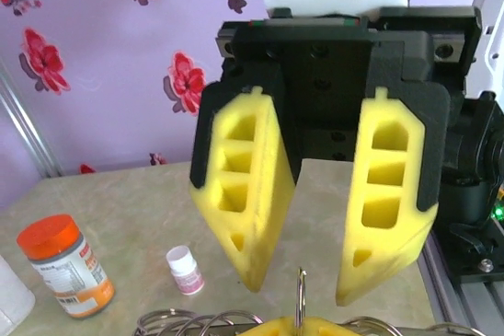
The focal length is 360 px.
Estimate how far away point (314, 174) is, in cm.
59.3
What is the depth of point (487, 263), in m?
0.353
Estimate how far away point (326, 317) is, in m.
0.348
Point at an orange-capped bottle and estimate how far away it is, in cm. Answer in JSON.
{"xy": [58, 251], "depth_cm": 35.3}
